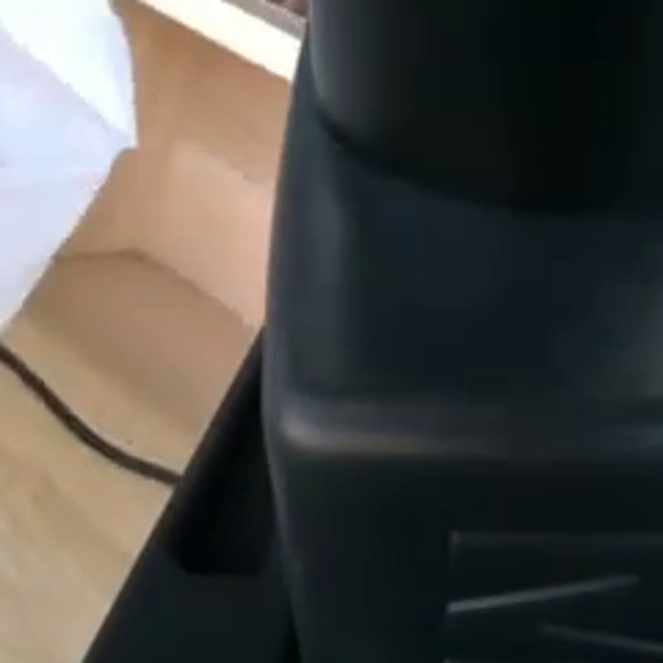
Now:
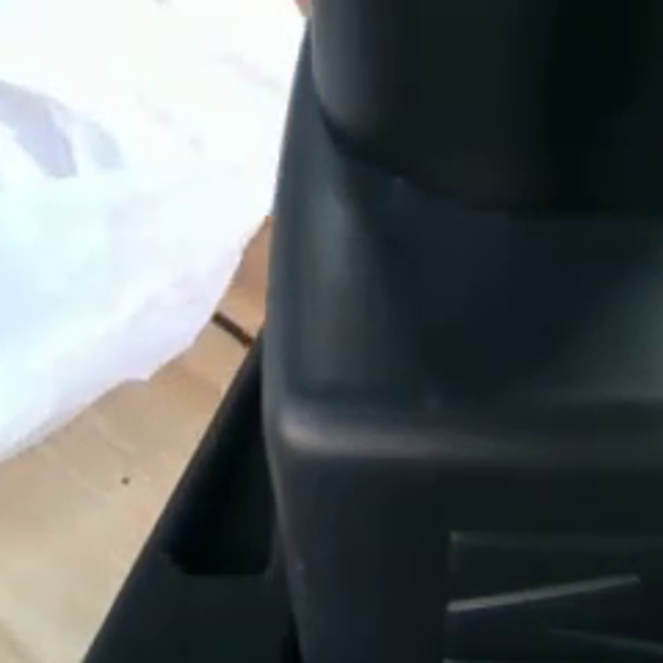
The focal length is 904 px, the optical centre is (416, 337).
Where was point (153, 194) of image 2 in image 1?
out of view
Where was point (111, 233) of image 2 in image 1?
out of view
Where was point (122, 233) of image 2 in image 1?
out of view
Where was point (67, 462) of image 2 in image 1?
out of view
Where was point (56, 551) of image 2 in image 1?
out of view
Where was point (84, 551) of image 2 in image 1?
out of view
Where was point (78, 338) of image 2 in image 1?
out of view
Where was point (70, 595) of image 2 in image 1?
out of view
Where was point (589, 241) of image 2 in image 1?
on the gripper
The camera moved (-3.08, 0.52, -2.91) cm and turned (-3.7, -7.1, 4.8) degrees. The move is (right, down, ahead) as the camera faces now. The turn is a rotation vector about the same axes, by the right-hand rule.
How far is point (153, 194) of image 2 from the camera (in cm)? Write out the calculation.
Same point in image 1: out of view, so can't triangulate
Depth ≈ 28.2 cm
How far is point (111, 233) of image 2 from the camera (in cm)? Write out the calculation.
Same point in image 1: out of view, so can't triangulate
Depth ≈ 27.0 cm
